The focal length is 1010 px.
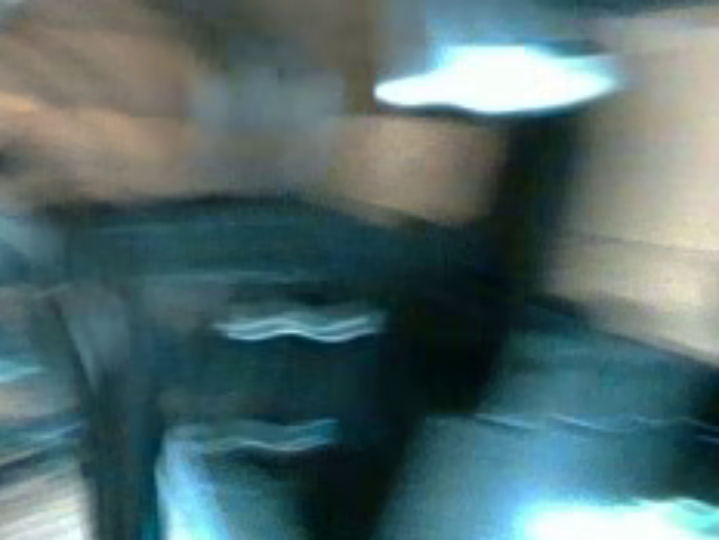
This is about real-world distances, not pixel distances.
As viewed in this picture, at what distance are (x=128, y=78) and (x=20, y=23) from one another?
0.188 feet

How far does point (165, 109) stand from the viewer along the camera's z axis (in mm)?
391

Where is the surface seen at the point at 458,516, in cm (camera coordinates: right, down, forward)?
(1.5, 3.9, 16.1)

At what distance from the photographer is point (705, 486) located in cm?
19.0

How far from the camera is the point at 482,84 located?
0.571 feet

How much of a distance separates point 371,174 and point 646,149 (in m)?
0.387

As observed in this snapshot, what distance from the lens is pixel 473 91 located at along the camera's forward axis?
174mm

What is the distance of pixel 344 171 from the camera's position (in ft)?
1.736

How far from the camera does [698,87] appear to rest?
0.857 m

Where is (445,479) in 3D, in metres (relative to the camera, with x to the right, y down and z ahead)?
(0.013, 0.033, 0.160)

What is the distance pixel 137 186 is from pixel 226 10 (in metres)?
0.085

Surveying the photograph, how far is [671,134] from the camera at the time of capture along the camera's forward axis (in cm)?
86.8

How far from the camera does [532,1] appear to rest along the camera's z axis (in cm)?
17.2

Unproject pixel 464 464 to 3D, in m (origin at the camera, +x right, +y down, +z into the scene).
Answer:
(0.016, 0.031, 0.162)

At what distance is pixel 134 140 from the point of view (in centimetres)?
37.8
